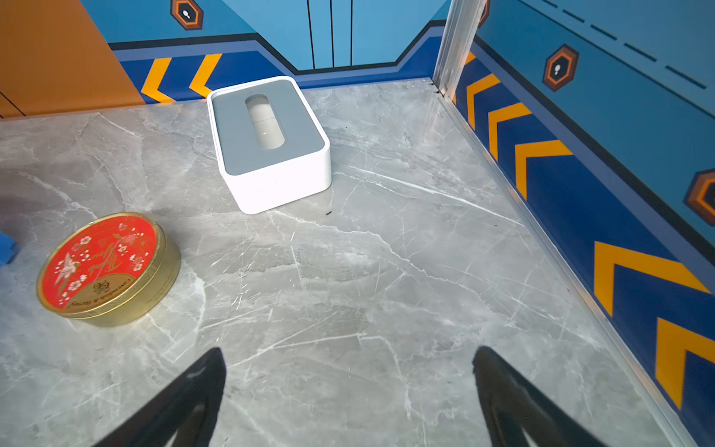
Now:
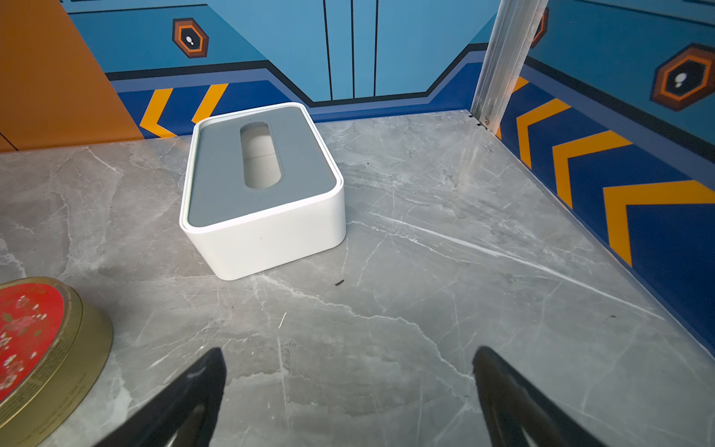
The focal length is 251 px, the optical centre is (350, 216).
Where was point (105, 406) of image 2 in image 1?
[189, 286]
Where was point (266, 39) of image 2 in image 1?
[255, 14]
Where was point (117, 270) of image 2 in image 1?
[166, 210]
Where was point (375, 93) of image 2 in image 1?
[352, 62]
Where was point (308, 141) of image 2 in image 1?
[300, 110]
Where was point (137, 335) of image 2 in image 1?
[196, 249]
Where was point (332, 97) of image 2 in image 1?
[314, 66]
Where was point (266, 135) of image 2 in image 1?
[264, 104]
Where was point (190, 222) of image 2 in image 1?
[227, 172]
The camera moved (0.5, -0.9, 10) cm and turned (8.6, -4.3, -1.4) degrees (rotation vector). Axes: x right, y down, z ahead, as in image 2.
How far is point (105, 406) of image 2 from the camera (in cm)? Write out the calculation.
Same point in image 1: (189, 286)
Lens distortion: small, but non-square pixels can throw off triangulation
Depth ≈ 15.6 cm
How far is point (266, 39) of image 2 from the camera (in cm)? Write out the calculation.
Same point in image 1: (255, 14)
Lens distortion: small, but non-square pixels can throw off triangulation
Depth ≈ 35.4 cm
